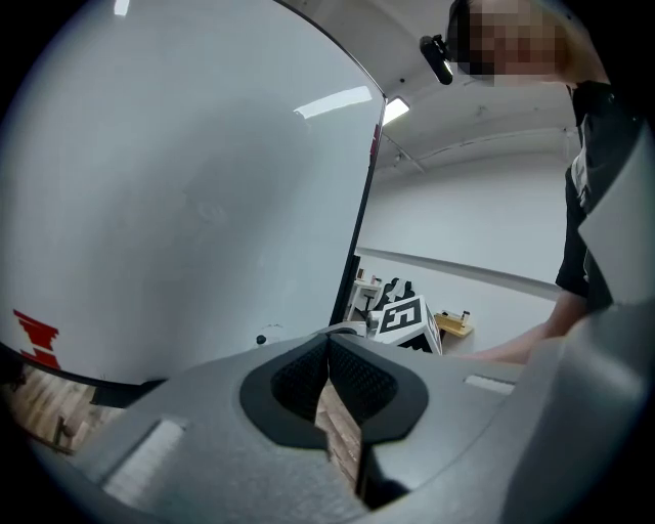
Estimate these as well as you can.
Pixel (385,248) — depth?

3.08 m

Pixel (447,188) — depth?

2.04 m

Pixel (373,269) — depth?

3.35 m

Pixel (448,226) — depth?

2.00 m

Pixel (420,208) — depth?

2.48 m

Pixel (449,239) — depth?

1.98 m

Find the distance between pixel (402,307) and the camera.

0.20 m

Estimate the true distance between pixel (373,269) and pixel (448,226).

1.75 m

